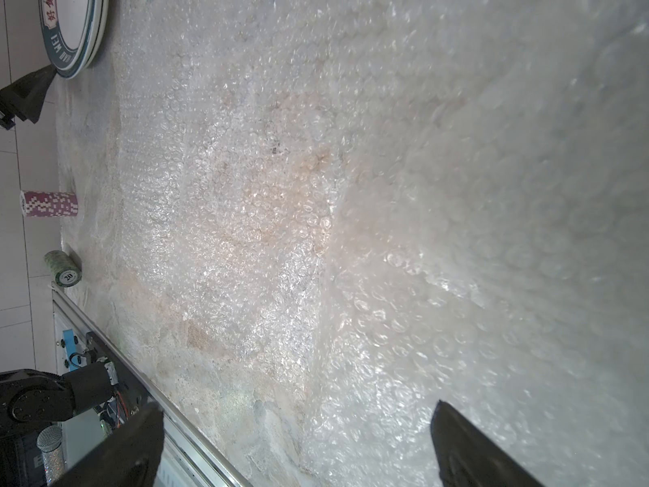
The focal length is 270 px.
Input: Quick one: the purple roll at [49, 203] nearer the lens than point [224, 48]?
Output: no
